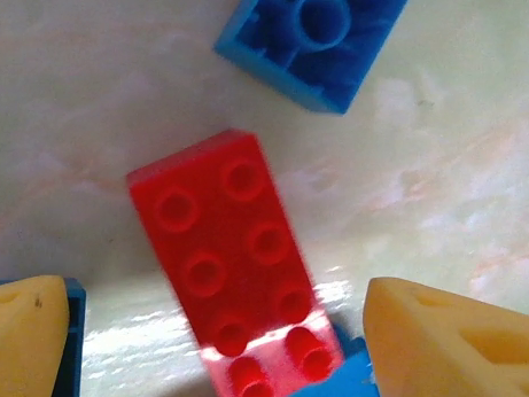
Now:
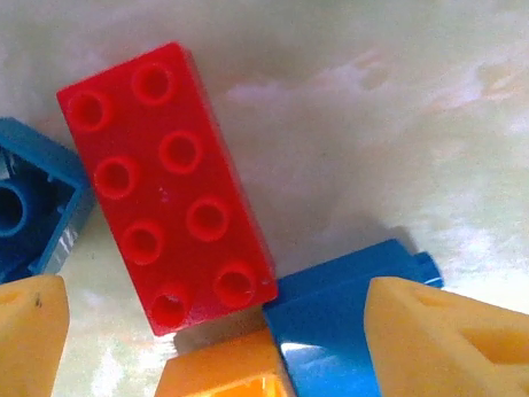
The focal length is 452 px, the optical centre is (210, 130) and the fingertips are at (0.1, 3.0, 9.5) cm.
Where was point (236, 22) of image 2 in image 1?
[203, 126]
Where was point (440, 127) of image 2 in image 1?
[372, 224]
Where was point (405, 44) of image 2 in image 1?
[348, 152]
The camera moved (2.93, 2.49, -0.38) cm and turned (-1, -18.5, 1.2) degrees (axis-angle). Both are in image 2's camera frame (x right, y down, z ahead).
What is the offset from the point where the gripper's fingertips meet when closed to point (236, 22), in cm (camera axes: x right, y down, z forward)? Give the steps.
In image 1: (203, 126)
Lens distortion: small
With the camera's turn undone = (203, 126) rotated by (1, 18.5, -1.2) degrees = (353, 116)
Parallax in x = 353 - 236 = 117 px
Pixels from centre = 353 - 210 = 143 px
Depth = (focal length * move right - pixels from centre * move ahead) / parallax = (452 * 2.93 - 143 * (-0.38)) / 117 = (1324.36 - (-54.34)) / 117 = 1378.7 / 117 = 11.8 cm
Right of the camera = (x - centre x) * depth / focal length = (236 - 210) * 11.8 / 452 = 0.7 cm
Down from the camera = (y - centre y) * depth / focal length = (22 - 130) * 11.8 / 452 = -2.8 cm
Offset = (right, down, depth) - fingertips = (0.7, -2.8, 11.8) - (0.1, 3.0, 9.5) = (0.6, -5.8, 2.3) cm
Would the fingertips close on that exact spot? no
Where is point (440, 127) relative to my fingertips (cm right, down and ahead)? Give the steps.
In image 1: (372, 224)
Lens distortion: small
With the camera's turn undone = (372, 224) rotated by (1, 18.5, -1.2) degrees = (567, 228)
Parallax in x = 567 - 440 = 127 px
Pixels from centre = 567 - 210 = 357 px
Depth = (focal length * move right - pixels from centre * move ahead) / parallax = (452 * 2.93 - 357 * (-0.38)) / 127 = (1324.36 - (-135.66)) / 127 = 1460.02 / 127 = 11.5 cm
Right of the camera = (x - centre x) * depth / focal length = (440 - 210) * 11.5 / 452 = 5.9 cm
Down from the camera = (y - centre y) * depth / focal length = (127 - 130) * 11.5 / 452 = -0.1 cm
Offset = (right, down, depth) - fingertips = (5.9, -0.1, 11.5) - (0.1, 3.0, 9.5) = (5.8, -3.1, 2.0) cm
Would the fingertips close on that exact spot? no
